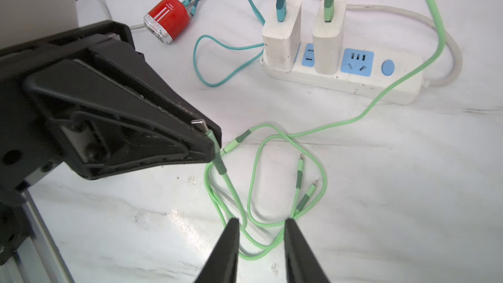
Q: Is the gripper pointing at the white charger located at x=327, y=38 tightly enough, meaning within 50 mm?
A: Nope
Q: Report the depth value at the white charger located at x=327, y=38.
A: Somewhere near 183 mm.
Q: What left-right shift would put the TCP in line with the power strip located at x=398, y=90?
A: Approximately 153 mm right.
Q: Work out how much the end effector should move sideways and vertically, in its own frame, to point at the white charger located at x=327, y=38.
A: The gripper should go 63 mm right and 77 mm up.
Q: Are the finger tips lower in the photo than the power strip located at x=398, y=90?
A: Yep.
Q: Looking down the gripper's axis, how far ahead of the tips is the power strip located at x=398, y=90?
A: Roughly 143 mm.
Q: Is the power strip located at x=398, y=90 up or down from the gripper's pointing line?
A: In the gripper's own frame, the vertical direction toward the power strip located at x=398, y=90 is up.
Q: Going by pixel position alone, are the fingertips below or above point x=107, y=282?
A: The fingertips appear above point x=107, y=282 in the shot.
